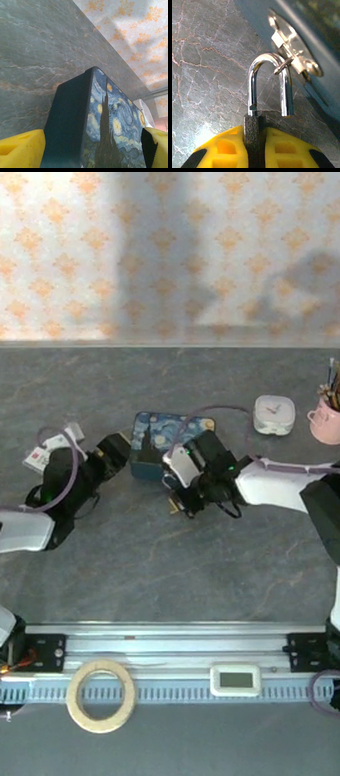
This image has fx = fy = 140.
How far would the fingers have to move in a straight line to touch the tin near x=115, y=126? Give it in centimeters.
9.0 cm
